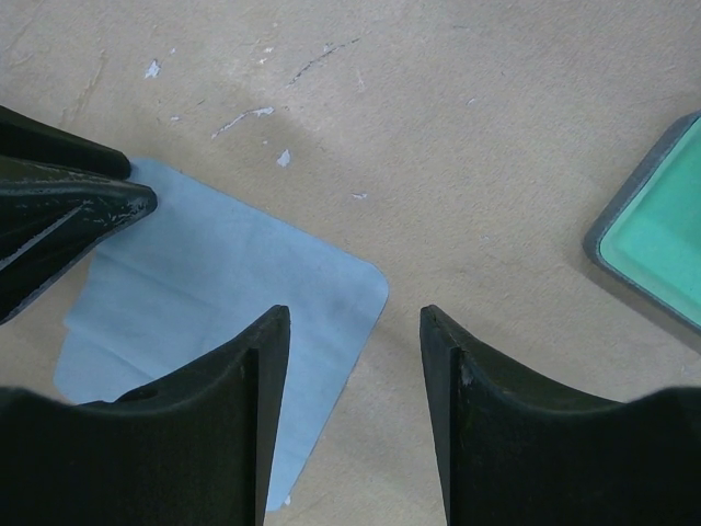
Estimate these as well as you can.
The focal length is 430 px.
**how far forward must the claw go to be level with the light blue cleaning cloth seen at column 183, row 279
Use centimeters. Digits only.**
4.1

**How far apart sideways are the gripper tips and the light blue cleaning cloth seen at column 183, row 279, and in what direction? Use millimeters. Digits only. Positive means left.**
81

